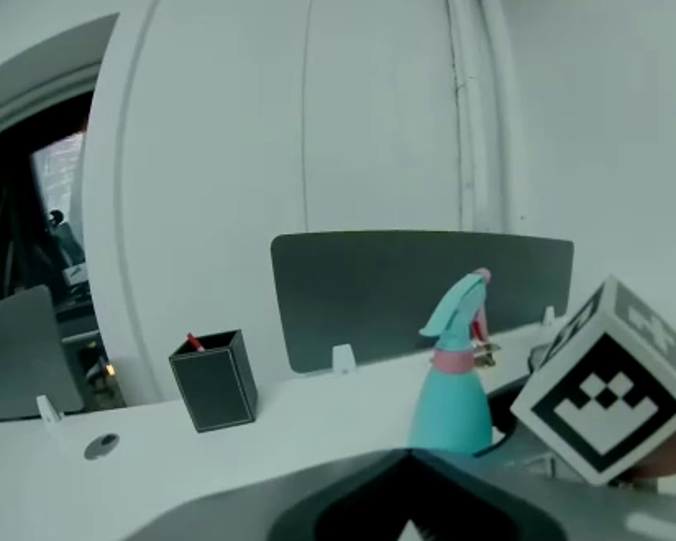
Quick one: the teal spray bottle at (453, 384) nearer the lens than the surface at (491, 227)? yep
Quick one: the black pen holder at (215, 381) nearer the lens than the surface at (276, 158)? yep
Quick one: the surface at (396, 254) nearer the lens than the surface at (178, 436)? nope
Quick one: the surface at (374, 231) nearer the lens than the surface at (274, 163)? yep
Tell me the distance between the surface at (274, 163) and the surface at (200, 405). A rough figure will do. about 55 centimeters
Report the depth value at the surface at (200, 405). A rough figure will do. about 29 centimeters
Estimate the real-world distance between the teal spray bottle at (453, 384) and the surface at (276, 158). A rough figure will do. about 64 centimeters
